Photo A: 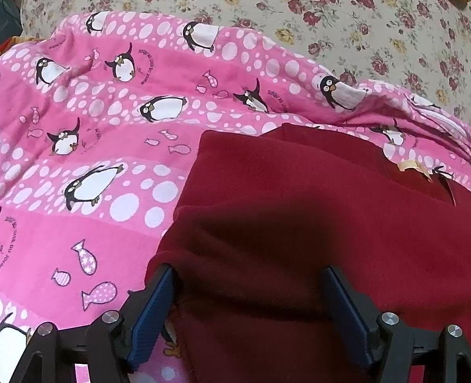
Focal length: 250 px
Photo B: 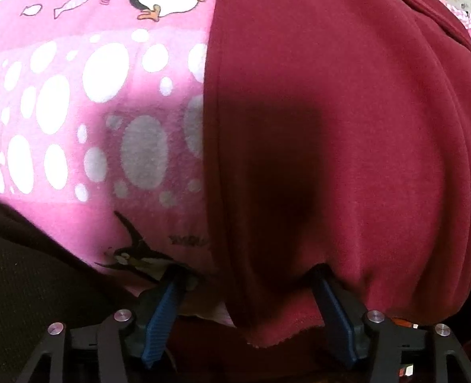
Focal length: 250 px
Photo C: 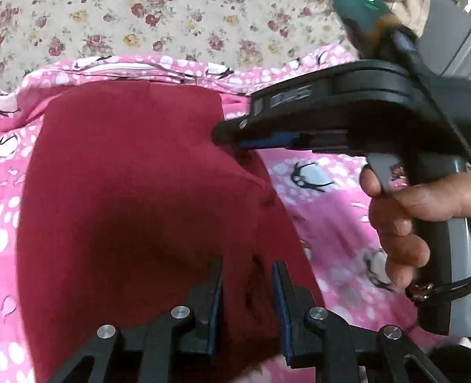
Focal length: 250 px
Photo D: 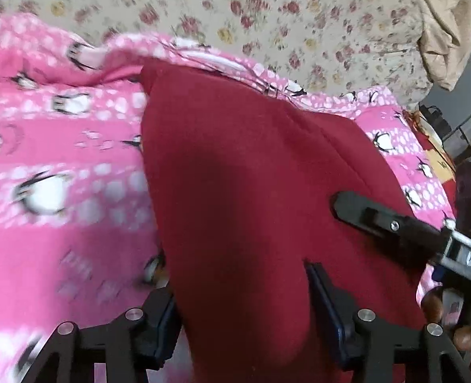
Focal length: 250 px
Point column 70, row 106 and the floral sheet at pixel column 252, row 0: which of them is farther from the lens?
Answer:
floral sheet at pixel column 252, row 0
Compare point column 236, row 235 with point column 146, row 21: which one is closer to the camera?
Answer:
point column 236, row 235
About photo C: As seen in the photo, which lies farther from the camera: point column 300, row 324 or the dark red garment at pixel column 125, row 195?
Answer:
dark red garment at pixel column 125, row 195
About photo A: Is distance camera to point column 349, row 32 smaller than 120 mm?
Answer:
No
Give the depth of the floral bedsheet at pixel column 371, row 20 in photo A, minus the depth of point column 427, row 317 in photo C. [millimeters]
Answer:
157
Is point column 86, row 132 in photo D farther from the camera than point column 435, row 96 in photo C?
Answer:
Yes
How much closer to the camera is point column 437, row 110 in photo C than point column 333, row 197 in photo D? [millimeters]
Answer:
76
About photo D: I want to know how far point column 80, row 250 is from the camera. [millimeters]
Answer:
140
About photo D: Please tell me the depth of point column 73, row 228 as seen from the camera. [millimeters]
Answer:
147
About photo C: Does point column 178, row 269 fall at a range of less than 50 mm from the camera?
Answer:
No
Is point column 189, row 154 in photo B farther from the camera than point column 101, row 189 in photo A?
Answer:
No
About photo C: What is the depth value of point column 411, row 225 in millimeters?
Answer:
104
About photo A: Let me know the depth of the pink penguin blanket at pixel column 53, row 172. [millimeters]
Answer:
189
